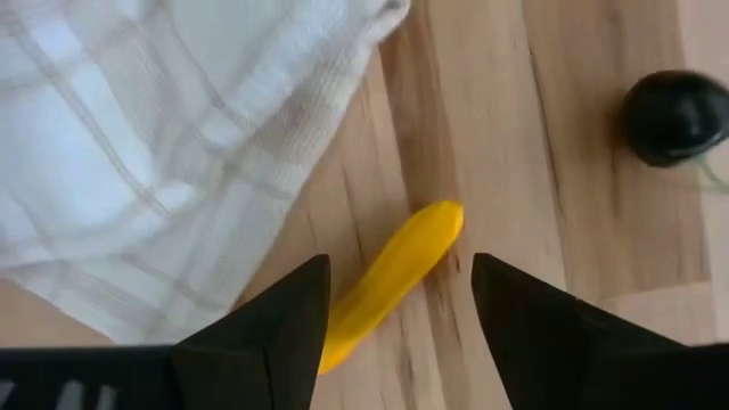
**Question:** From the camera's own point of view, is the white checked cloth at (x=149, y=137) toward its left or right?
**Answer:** left

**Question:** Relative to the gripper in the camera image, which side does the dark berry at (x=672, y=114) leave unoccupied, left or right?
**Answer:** left

